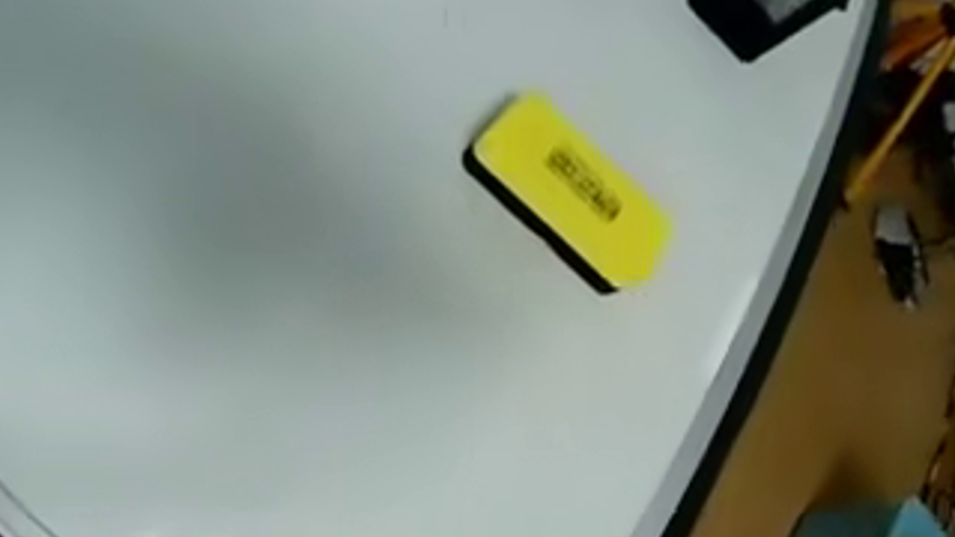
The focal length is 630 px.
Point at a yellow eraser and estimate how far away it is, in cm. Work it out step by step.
Location: (535, 156)
Edges: (493, 121), (652, 274)
Span in the image = √((652 − 493)² + (274 − 121)²) = 221 px
True span ≈ 11.2 cm
Depth = focal length × true span / span in the image = 630 × 11.2 / 221 = 31.9 cm
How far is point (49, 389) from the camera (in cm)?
20.6
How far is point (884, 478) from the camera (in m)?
1.618
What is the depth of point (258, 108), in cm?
27.3
